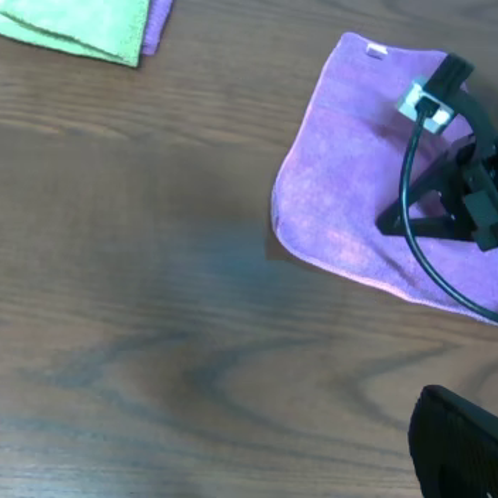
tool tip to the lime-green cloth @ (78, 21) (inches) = 16.7
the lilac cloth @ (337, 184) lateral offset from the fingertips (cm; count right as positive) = 12.9
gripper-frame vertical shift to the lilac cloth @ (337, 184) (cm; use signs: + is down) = 6.5
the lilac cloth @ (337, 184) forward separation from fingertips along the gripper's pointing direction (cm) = 33.4
